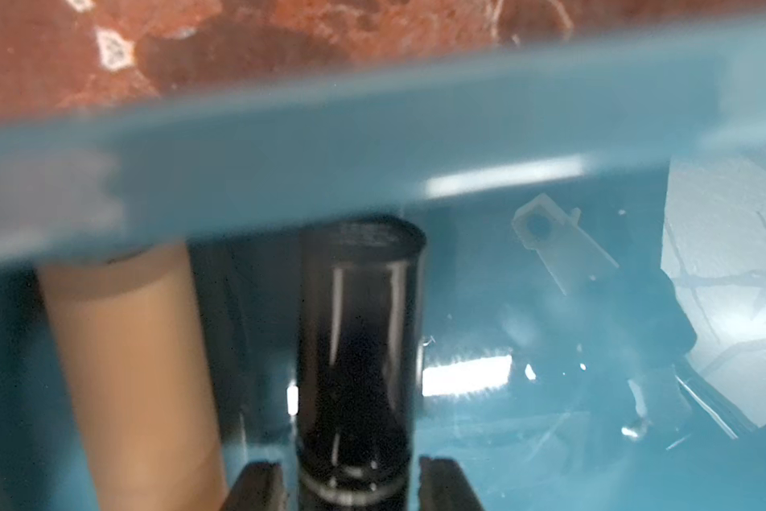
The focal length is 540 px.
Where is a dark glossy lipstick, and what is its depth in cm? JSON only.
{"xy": [356, 355], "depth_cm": 8.0}
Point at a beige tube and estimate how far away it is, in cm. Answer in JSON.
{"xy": [132, 370], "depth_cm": 7.9}
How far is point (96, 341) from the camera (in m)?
0.08
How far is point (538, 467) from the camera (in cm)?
11.2
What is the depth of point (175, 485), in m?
0.09
